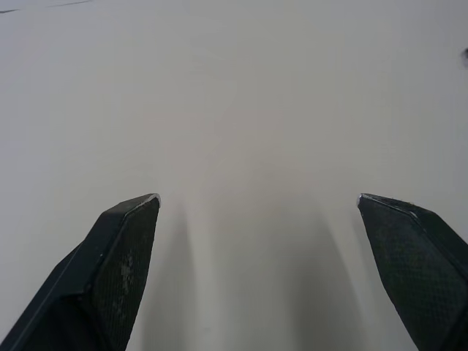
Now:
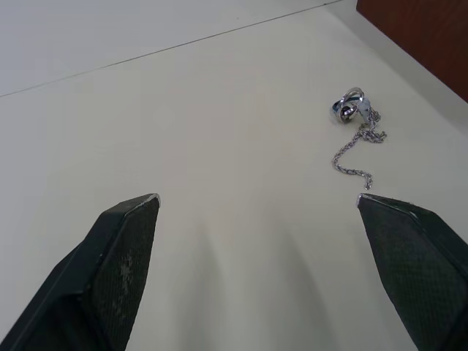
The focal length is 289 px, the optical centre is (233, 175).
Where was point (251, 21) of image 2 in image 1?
out of view
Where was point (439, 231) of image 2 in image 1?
on the gripper
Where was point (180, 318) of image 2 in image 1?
[293, 242]
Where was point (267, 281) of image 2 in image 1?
hidden
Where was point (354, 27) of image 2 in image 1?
out of view
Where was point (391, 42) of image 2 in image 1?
out of view
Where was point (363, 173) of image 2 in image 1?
out of view
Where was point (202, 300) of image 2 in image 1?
[315, 228]
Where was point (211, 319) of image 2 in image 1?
[328, 248]
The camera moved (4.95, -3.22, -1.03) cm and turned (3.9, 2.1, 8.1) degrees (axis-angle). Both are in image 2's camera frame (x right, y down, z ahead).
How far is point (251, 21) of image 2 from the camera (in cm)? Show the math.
Match in image 1: out of view, so can't triangulate
Depth ≈ 29.2 cm
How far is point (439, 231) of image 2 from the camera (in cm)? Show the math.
Match in image 1: it moves with the camera, so can't triangulate
Depth ≈ 6.7 cm
